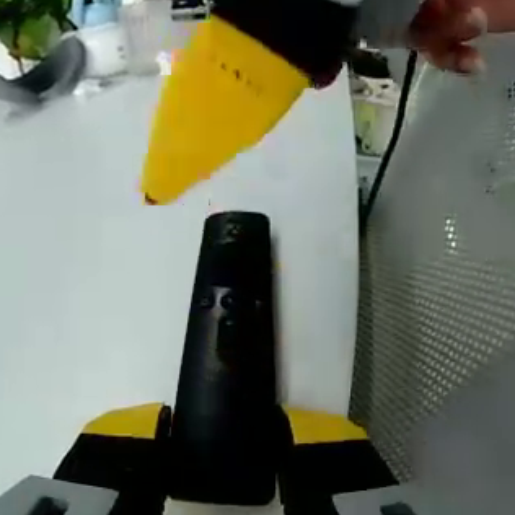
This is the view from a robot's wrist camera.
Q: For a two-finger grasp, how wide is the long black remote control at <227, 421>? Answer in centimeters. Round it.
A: 3
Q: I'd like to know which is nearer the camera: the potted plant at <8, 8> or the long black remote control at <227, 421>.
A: long black remote control
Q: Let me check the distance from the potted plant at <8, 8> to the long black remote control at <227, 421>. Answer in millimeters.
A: 610
